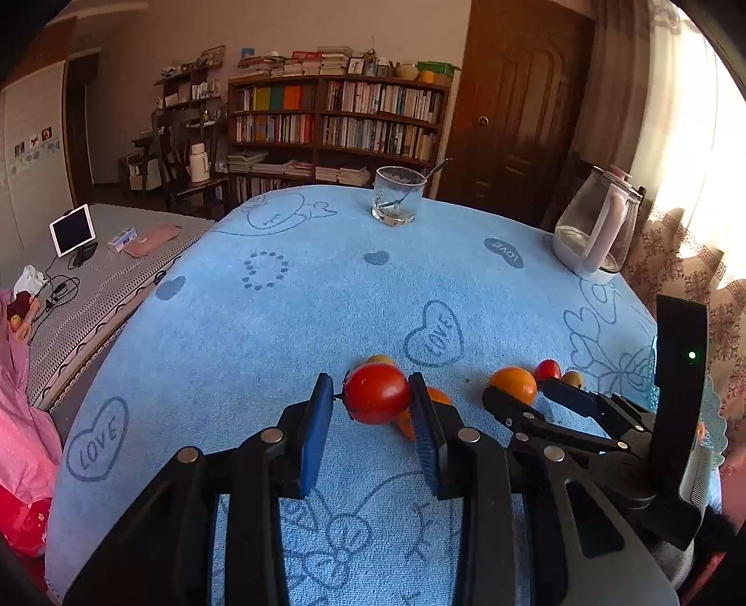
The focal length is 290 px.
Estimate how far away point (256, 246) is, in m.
0.321
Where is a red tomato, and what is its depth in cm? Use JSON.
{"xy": [376, 390], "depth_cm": 10.9}
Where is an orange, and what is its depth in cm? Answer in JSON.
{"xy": [516, 382], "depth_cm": 19.9}
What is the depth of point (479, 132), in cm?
156.7
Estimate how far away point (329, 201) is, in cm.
45.0
